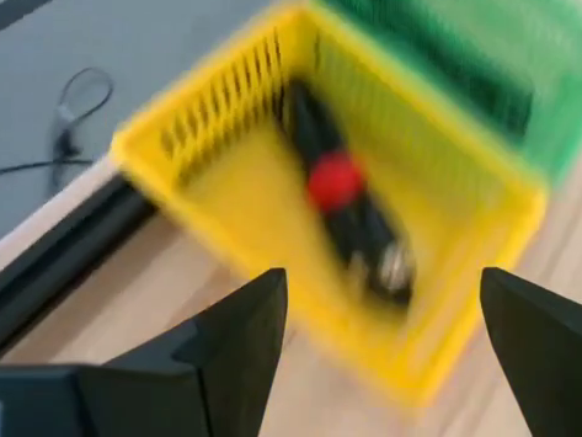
### Say the yellow basket at (202, 152) is blown leftward. Does it drift toward the edge or the middle of the image?
(A) the edge
(B) the middle
A

### Which way should the wrist camera pan, left or right, to push the green basket at (518, 53) out of the image soonest?
(A) left
(B) right
A

